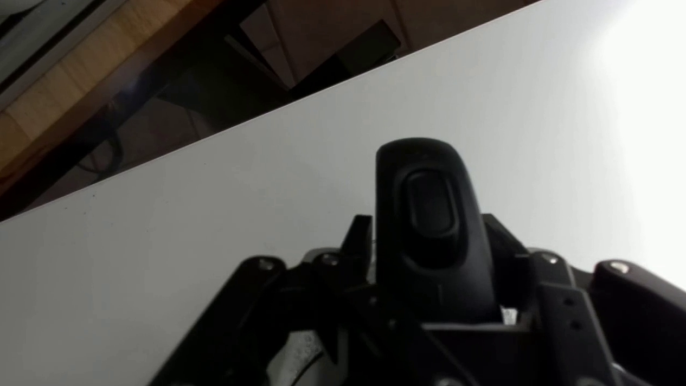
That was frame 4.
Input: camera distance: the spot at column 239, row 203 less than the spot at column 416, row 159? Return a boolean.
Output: false
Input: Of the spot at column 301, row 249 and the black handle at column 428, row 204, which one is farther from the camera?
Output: spot at column 301, row 249
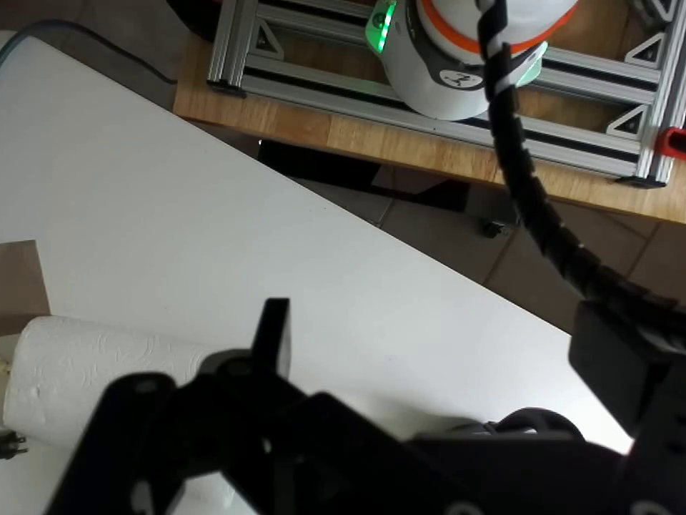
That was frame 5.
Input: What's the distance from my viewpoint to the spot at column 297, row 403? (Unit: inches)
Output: 3.8
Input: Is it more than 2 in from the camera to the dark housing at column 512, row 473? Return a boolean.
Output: true
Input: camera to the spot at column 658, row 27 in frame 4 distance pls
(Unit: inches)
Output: 11.6
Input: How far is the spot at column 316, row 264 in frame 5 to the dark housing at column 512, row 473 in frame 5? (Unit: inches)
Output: 21.0
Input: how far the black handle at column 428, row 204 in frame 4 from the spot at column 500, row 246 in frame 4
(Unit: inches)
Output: 1.1
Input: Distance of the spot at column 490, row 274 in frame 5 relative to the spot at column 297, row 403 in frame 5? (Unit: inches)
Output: 52.4
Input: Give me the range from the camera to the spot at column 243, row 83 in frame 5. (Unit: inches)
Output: 22.5
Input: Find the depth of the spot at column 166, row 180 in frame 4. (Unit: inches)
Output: 13.5
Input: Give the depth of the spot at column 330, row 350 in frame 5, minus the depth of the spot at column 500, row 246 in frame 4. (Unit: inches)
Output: 19.0
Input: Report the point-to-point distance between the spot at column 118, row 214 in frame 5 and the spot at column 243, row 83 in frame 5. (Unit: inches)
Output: 8.4
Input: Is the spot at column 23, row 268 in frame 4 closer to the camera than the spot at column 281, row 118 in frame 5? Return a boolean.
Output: true
